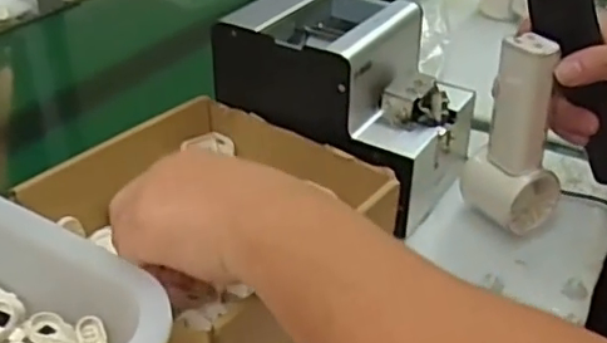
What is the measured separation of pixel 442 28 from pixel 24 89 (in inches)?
21.88

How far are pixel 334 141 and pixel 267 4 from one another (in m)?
0.130

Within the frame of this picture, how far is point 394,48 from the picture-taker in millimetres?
563

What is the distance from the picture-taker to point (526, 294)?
49.5cm

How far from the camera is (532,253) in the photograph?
20.87 inches

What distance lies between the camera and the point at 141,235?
388mm

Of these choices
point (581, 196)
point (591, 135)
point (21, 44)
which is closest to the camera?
point (591, 135)

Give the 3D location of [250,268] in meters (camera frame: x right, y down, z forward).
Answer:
(-0.027, 0.049, 0.359)

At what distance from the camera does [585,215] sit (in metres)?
0.568

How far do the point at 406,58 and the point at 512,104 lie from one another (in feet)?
0.365

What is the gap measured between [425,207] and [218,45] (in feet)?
0.691

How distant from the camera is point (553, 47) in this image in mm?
479

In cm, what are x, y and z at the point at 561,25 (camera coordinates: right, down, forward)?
(18.4, -10.4, 49.5)

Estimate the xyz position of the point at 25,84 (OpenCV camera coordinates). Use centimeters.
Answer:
(-37.0, -11.5, 95.0)

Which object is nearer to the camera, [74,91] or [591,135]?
[591,135]

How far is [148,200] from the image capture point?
394mm

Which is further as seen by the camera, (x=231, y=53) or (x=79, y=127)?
(x=79, y=127)

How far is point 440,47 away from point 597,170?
24.2cm

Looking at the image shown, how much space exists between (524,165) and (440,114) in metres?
0.076

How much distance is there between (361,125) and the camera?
535mm

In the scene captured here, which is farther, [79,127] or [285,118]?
[79,127]

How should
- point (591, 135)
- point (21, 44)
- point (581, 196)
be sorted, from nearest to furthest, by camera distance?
point (591, 135) < point (581, 196) < point (21, 44)

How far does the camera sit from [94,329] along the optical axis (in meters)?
0.401
